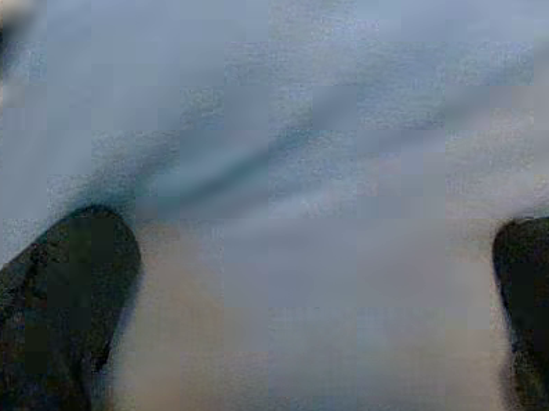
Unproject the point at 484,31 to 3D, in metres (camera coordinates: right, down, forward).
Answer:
(0.041, -0.034, 0.108)

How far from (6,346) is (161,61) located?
61mm

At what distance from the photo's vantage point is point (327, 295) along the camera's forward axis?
0.10 metres

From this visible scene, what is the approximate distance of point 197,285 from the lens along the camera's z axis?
0.10 metres

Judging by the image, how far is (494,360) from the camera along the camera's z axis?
9.6 cm

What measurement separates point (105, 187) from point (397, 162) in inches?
2.21

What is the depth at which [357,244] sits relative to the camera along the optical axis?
4.08 inches

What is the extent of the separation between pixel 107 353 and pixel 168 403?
0.56 inches

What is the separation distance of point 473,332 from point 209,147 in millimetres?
58

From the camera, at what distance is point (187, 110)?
4.12 inches

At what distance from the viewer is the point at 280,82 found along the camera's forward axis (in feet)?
0.34

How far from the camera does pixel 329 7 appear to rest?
10.5 centimetres

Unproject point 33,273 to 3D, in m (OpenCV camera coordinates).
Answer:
(-0.033, 0.009, 0.075)

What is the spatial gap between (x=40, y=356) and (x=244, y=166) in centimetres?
5.0

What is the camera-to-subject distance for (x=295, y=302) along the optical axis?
0.10 metres

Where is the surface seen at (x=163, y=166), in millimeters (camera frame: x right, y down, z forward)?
(-21, -7, 106)

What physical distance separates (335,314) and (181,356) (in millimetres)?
28

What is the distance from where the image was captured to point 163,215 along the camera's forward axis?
108mm
